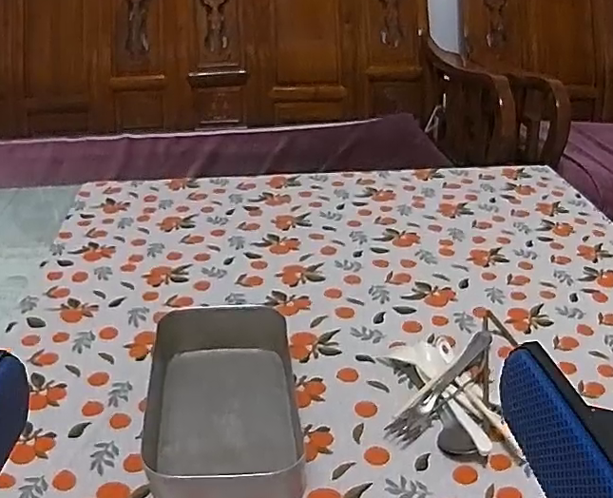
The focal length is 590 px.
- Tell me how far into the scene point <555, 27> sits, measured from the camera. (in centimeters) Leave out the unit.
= 157.0
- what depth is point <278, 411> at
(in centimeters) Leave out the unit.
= 51.9
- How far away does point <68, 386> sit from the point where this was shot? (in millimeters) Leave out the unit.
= 533
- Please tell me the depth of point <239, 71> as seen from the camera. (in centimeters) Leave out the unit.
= 153.5
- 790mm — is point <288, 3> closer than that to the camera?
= No
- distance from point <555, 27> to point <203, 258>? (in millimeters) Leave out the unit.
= 1387
